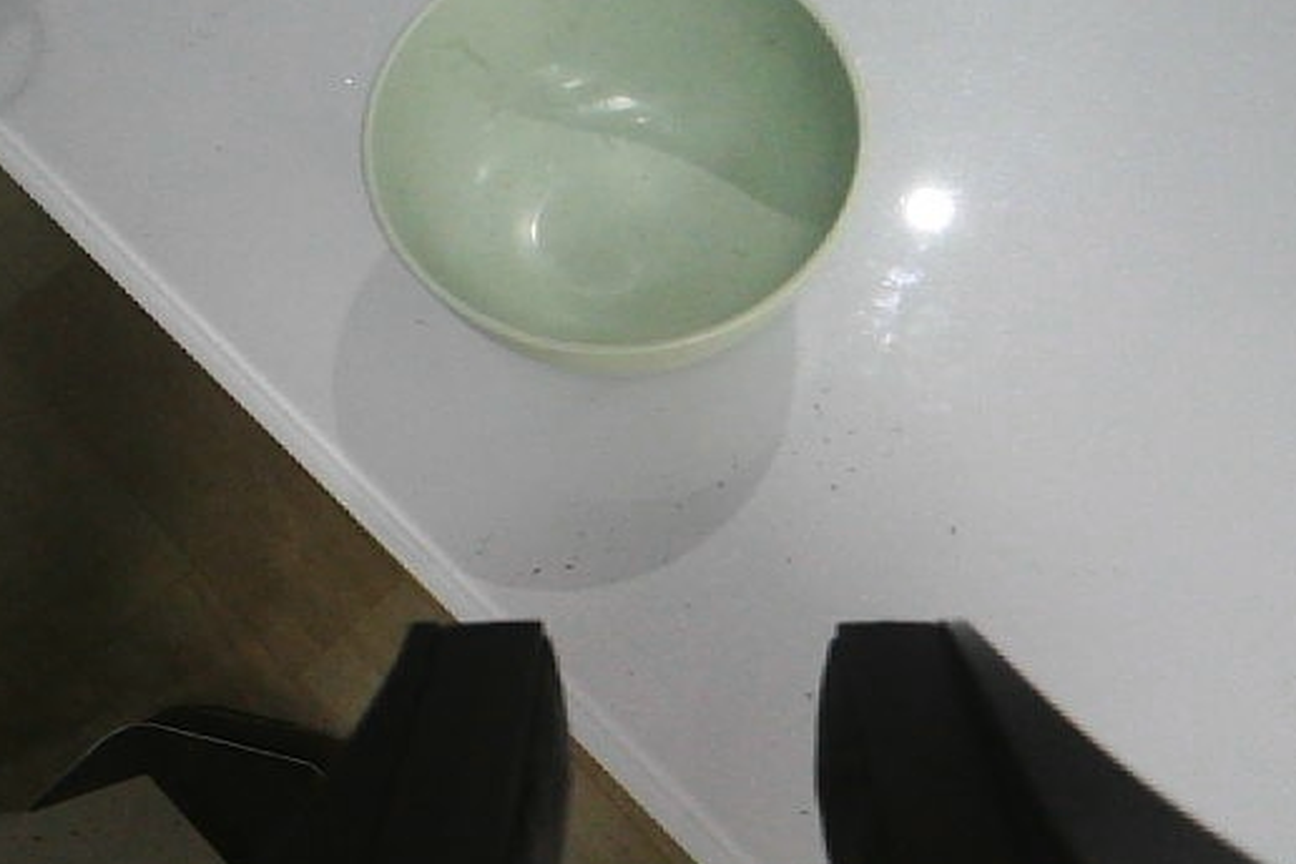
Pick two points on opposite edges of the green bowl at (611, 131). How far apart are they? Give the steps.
Physical span ~ 12.5 cm
Opposite edges: (420, 16), (805, 272)
Span in the image = sqrt((805 - 420)**2 + (272 - 16)**2) = 462 px
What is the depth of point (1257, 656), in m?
0.337
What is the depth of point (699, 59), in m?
0.370
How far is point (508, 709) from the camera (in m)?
0.097
